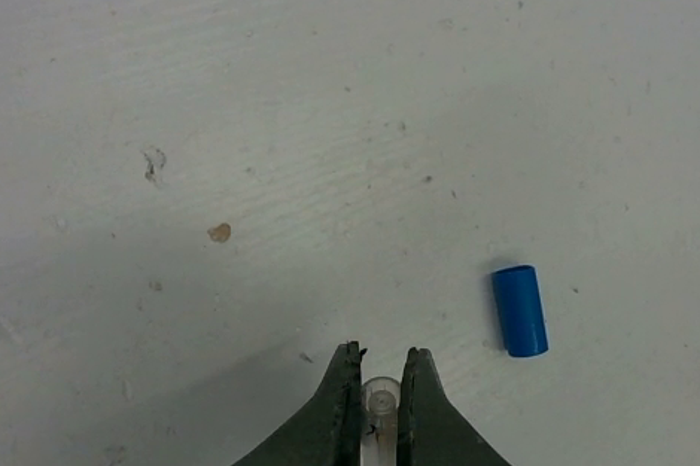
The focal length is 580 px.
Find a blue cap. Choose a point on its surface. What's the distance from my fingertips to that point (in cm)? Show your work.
Where the fingertips would meet: at (398, 352), depth ~ 14.8 cm
Blue cap: at (516, 282), depth ~ 20.3 cm
Ahead = object depth - fingertip depth = 20.3 - 14.8 = 5.5 cm
Right of the fingertips ~ 3.8 cm
Down from the fingertips ~ -1.5 cm
Distance = sqrt(ahead**2 + right**2 + down**2) = sqrt(5.5**2 + 3.8**2 + (-1.5)**2) = 6.9 cm
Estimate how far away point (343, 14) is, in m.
0.191
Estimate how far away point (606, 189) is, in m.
0.234
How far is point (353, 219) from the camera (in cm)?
19.3
